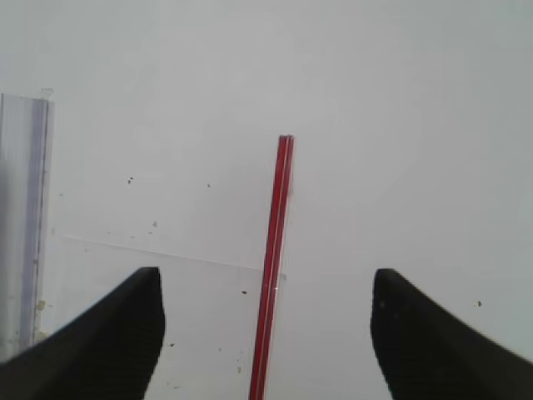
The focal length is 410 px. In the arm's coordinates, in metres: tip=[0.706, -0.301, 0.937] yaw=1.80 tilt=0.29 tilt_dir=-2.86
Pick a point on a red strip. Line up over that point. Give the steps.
Red strip: pixel (273, 267)
Spot straight below the gripper: (270, 213)
Offset right in the image ≈ 0.002 m
Offset up in the image ≈ -0.039 m
Image right, in the arm's axes = (cos(yaw), sin(yaw)) = (cos(1.80), sin(1.80)) = (-0.227, 0.974)
Image up, in the arm's axes = (-sin(yaw), cos(yaw)) = (-0.974, -0.227)
Move = offset right × image right + offset up × image up = 0.002 × (-0.227, 0.974) + (-0.039) × (-0.974, -0.227) = (0.038, 0.011) m
New position = tip + move = (0.706, -0.301) + (0.038, 0.011) = (0.744, -0.290) m
Distance to move = √(0.038² + 0.011²) = 0.040 m
Lined up already (within 0.02 m)? 0.040 ≥ 0.02, so no
